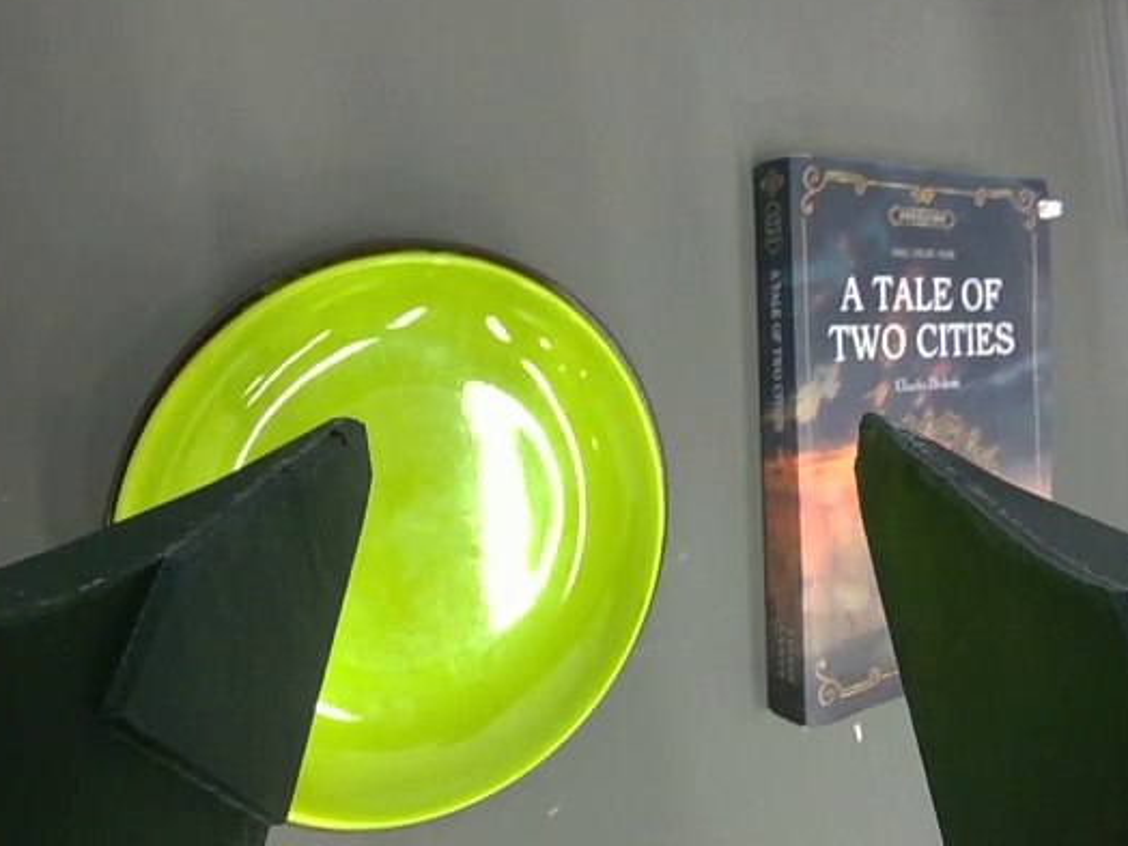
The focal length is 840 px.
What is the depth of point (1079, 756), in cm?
7.7
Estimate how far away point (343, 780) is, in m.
0.216
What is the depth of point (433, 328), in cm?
24.0
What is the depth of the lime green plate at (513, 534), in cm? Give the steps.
Actual span ≈ 15.2 cm
Opposite edges: (278, 282), (552, 750)
Apparent span = √((552 − 278)² + (750 − 282)²) = 542 px
Distance from the camera = focal length × actual span ÷ apparent span = 840 × 15.2 ÷ 542 = 23.6 cm
